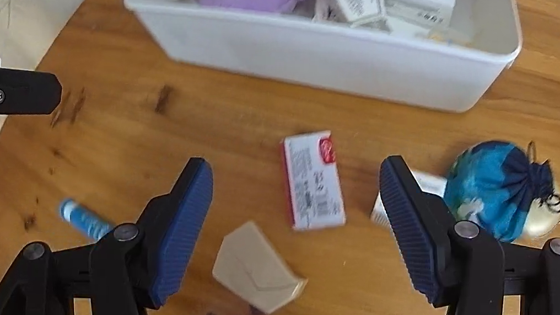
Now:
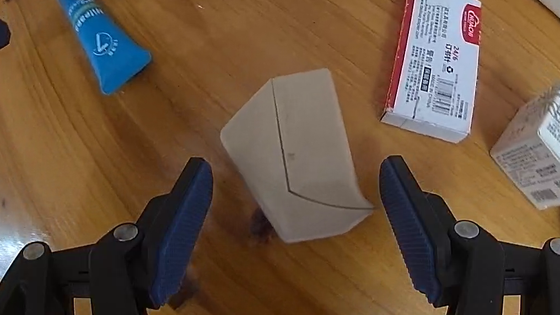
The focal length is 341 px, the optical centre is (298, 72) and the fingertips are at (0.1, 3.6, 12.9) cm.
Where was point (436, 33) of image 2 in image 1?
[305, 169]
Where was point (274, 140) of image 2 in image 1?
[240, 267]
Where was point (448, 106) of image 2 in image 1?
[327, 209]
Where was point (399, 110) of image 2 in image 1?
[299, 224]
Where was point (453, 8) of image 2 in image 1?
[311, 146]
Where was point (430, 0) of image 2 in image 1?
[296, 148]
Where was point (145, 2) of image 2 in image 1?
[133, 210]
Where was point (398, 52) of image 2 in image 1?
[287, 190]
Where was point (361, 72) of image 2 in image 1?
[274, 208]
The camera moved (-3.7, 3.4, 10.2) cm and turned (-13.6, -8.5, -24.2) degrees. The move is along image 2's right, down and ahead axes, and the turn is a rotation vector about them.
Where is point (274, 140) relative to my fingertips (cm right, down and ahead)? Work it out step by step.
Match in image 1: (240, 267)
Lens distortion: too large to triangulate
Depth by eye ~ 11.5 cm
Right of the camera = (x - centre x) * depth / focal length = (274 - 298) * 11.5 / 341 = -0.8 cm
Down from the camera = (y - centre y) * depth / focal length = (140 - 72) * 11.5 / 341 = 2.3 cm
Offset = (right, down, depth) - fingertips = (-0.8, 2.3, 11.5) - (0.1, 3.6, 12.9) = (-0.9, -1.3, -1.4) cm
Is that point where the fingertips would close? maybe
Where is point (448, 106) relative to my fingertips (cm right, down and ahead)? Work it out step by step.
Match in image 1: (327, 209)
Lens distortion: too large to triangulate
Depth by eye ~ 12.7 cm
Right of the camera ~ 6.1 cm
Down from the camera ~ 1.4 cm
Offset = (right, down, depth) - fingertips = (6.1, 1.4, 12.7) - (0.1, 3.6, 12.9) = (6.0, -2.2, -0.2) cm
Is that point where the fingertips would close? no
